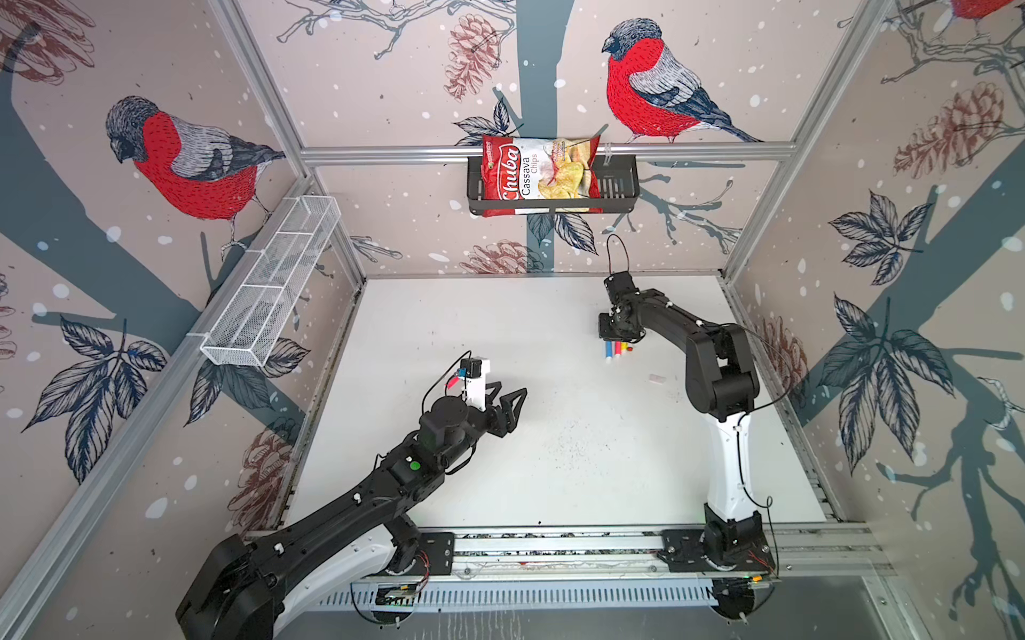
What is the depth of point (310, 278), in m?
0.814
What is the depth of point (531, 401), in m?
0.958
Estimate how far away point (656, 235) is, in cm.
117.7
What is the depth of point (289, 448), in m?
0.926
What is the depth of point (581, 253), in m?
1.229
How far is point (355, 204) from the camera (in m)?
1.087
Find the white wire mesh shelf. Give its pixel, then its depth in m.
(284, 256), 0.847 m
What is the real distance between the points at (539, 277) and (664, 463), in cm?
65.1
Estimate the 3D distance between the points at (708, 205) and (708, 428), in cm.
70.8
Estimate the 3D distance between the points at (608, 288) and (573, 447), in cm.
37.5
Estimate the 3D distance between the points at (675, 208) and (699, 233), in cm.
12.6
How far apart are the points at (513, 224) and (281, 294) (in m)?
0.638
